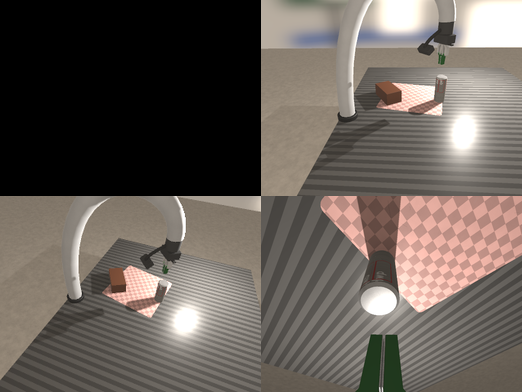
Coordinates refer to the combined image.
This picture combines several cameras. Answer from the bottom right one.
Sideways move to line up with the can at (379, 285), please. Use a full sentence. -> To be in line with the can at (379, 285), the fingertips should slide 0.7 cm left.
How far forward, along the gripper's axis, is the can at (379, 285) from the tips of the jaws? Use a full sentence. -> In the pointing direction, the distance still to close between the jaws and the can at (379, 285) is 6.3 cm.
